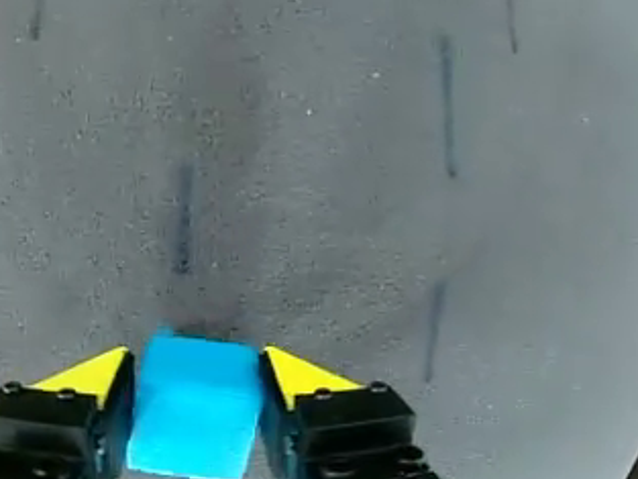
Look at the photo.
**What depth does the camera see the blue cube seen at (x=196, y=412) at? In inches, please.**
3.6 inches

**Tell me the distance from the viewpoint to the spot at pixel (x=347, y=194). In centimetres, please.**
12.7 centimetres

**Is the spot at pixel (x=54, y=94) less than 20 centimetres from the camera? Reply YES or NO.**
YES

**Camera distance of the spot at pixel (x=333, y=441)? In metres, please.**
0.073 metres

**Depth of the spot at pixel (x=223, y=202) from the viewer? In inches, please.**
4.7 inches

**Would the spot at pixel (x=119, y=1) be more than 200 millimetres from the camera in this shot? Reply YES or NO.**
NO

